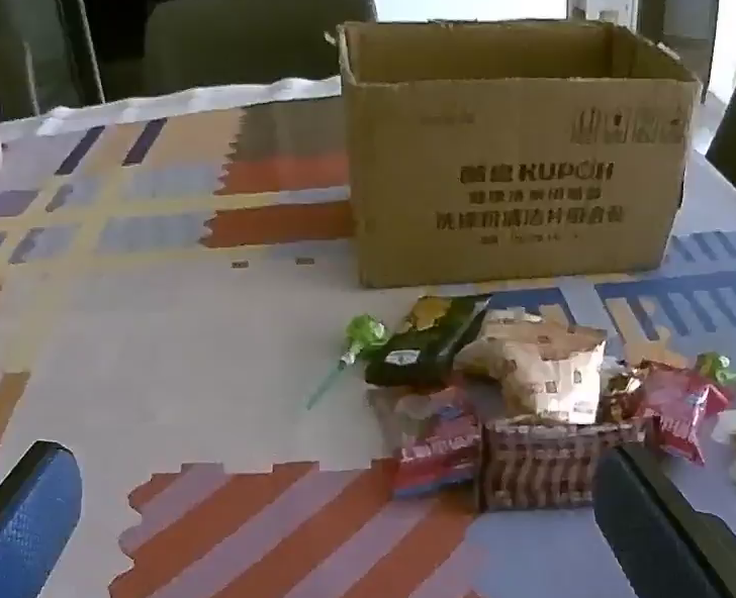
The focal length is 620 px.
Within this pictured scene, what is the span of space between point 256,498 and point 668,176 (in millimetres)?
324

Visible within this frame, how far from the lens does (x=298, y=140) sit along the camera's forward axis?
636 millimetres

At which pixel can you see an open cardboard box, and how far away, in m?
[516,151], 0.362 m

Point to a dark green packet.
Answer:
(425,337)

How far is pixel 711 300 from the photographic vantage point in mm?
401

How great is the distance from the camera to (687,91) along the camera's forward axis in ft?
1.10

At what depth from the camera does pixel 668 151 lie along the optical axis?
1.191ft

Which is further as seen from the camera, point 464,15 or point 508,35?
point 464,15

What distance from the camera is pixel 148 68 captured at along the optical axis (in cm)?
88.0

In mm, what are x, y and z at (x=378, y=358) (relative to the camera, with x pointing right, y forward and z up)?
(6, 360, -34)

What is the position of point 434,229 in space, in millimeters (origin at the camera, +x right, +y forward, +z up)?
(43, 398, 44)

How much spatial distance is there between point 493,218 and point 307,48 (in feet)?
1.99

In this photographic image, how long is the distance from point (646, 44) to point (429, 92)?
0.661 ft

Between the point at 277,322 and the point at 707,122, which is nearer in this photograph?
the point at 277,322

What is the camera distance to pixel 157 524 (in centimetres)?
28.9

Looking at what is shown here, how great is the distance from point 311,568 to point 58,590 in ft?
0.42

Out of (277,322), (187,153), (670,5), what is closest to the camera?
(277,322)

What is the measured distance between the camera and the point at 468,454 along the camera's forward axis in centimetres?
29.9

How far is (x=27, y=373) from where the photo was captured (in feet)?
1.24
